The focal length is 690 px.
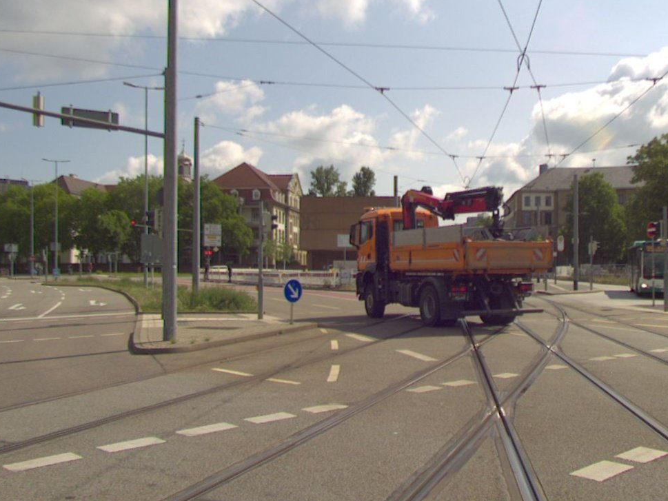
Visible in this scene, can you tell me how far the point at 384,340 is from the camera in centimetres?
1479

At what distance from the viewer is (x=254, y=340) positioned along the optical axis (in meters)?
14.7

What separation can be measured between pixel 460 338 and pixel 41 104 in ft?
43.1

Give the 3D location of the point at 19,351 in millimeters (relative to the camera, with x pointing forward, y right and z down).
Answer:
(13696, -5970, 1882)

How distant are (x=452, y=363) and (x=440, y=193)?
9598 mm

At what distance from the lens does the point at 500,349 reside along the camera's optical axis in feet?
42.0

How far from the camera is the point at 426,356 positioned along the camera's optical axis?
11635 mm

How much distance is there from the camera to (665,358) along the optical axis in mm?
11637

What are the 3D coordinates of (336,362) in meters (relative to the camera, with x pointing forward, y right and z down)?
(10.95, 0.07, 1.74)

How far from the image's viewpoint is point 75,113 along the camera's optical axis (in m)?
20.0

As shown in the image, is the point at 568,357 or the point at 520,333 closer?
the point at 568,357

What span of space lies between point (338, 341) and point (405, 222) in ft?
23.8

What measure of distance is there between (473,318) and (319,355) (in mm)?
5986

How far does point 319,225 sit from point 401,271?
42877mm

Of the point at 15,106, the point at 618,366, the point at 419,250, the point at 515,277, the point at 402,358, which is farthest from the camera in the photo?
the point at 15,106

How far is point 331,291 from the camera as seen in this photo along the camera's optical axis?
43.0 metres

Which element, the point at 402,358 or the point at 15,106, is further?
the point at 15,106

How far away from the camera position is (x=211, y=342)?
43.3 feet

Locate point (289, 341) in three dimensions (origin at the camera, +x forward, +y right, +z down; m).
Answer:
(14.43, -0.88, 1.84)

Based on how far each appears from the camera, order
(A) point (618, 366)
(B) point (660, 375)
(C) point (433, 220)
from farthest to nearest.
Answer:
1. (C) point (433, 220)
2. (A) point (618, 366)
3. (B) point (660, 375)

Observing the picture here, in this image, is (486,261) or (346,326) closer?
(486,261)

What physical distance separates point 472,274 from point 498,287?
0.76m

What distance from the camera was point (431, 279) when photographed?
17994 millimetres
